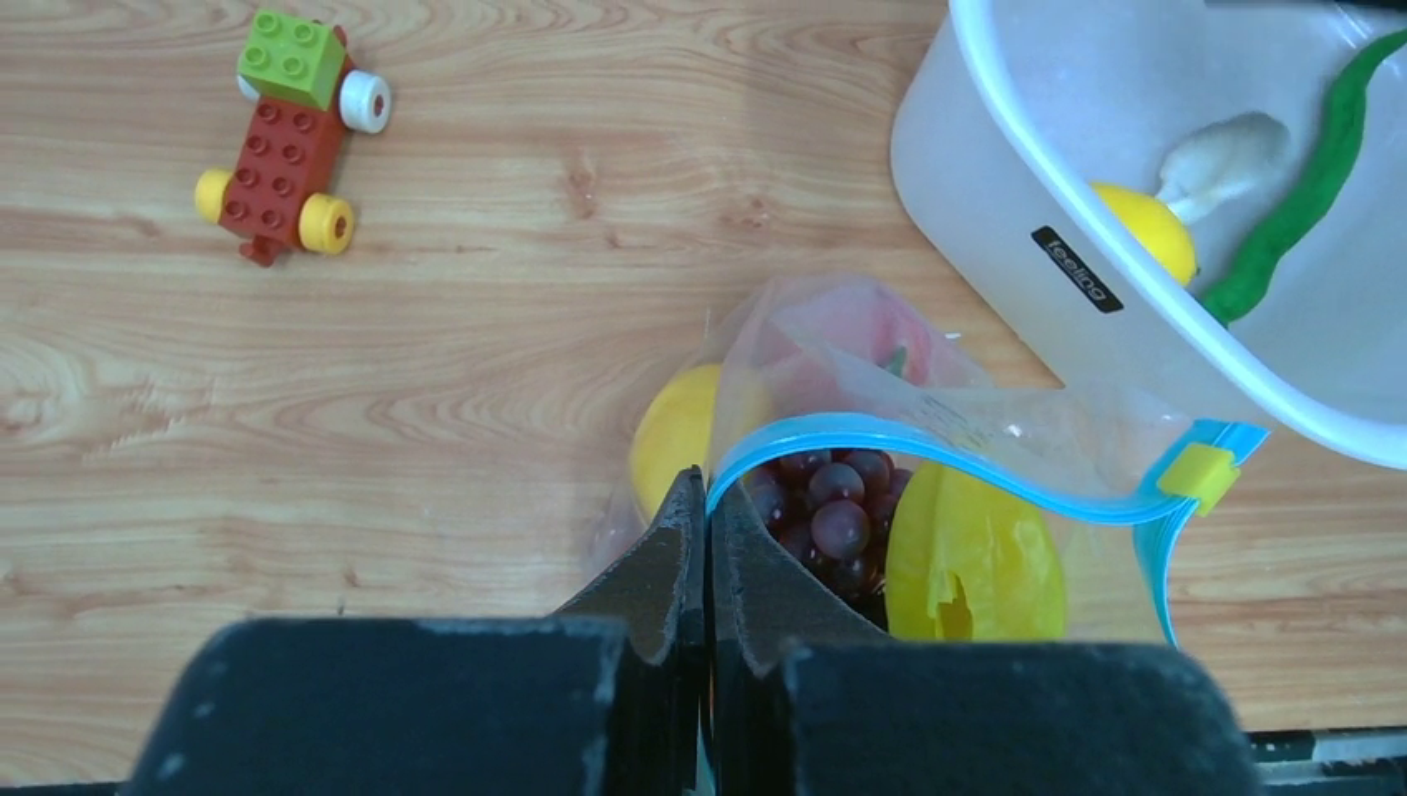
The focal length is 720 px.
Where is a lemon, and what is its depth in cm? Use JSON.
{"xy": [1155, 228], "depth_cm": 33.5}
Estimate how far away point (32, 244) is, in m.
0.34
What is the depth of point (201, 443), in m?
0.34
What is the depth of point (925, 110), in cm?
30.8
